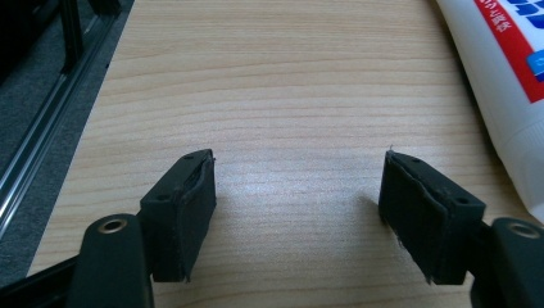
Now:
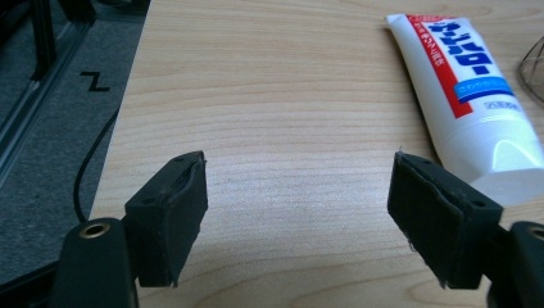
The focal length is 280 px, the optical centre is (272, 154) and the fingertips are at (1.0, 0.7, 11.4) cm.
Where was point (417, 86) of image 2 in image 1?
[468, 62]
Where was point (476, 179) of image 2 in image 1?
out of view
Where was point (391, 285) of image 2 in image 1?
out of view
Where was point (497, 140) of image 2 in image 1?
out of view
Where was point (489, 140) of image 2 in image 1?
out of view
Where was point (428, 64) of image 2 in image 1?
[485, 30]
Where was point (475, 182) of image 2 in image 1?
out of view
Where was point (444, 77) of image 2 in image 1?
[511, 46]
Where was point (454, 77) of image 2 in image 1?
[528, 45]
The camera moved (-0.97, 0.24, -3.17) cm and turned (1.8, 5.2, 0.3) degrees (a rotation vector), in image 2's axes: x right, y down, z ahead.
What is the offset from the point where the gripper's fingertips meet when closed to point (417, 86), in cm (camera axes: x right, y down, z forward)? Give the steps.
Same point in image 1: (468, 62)
Lens distortion: small
Corrected for the turn = (468, 62) rotated by (-1.8, -5.2, -0.3) degrees = (430, 76)
Parallax in x = 430 - 417 = 13 px
Pixels from centre = 430 - 272 = 158 px
Depth = (focal length * move right - pixels from centre * move ahead) / parallax = (280 * (-0.97) - 158 * (-3.17)) / 13 = (-271.6 - (-500.86)) / 13 = 229.26 / 13 = 17.6 cm
Right of the camera = (x - centre x) * depth / focal length = (417 - 272) * 17.6 / 280 = 9.1 cm
Down from the camera = (y - centre y) * depth / focal length = (86 - 154) * 17.6 / 280 = -4.3 cm
From the fingertips = (right, down, depth) - fingertips = (9.1, -4.3, 17.6) - (1.0, 0.7, 11.4) = (8.1, -5.0, 6.2) cm
Between the fingers? no
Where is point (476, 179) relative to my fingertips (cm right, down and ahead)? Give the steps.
Same point in image 1: out of view, so can't triangulate
Depth by eye ~ 12.0 cm
Right of the camera ~ 8.9 cm
Down from the camera ~ 1.1 cm
From the fingertips = (right, down, depth) - fingertips = (8.9, 1.1, 12.0) - (1.0, 0.7, 11.4) = (7.9, 0.4, 0.6) cm
Between the fingers? no
